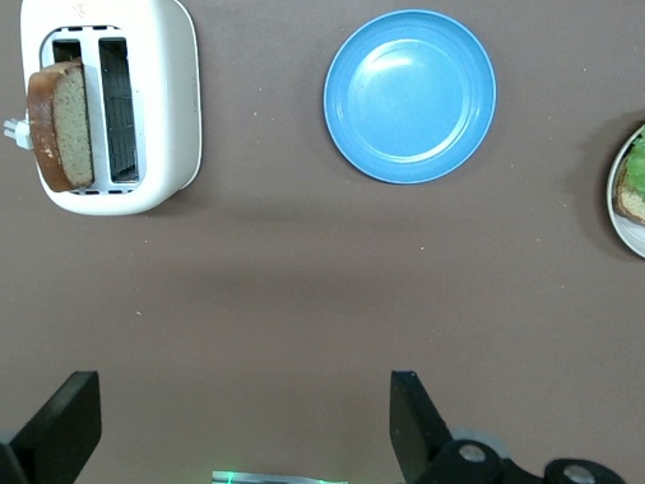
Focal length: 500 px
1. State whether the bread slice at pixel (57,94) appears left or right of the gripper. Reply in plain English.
To grasp the bread slice at pixel (57,94), the jaws have to slide left.
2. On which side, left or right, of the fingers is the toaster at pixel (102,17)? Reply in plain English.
To line up with the toaster, the gripper must shift left.
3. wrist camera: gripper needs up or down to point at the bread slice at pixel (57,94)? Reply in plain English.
In the camera picture, the vertical way to aim at the bread slice at pixel (57,94) is up.
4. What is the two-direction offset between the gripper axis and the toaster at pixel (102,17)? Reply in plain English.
To line the gripper up with the toaster at pixel (102,17) in its own frame, it should move 14.2 cm left and 19.3 cm up.
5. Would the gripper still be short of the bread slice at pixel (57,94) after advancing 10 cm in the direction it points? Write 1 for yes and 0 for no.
1
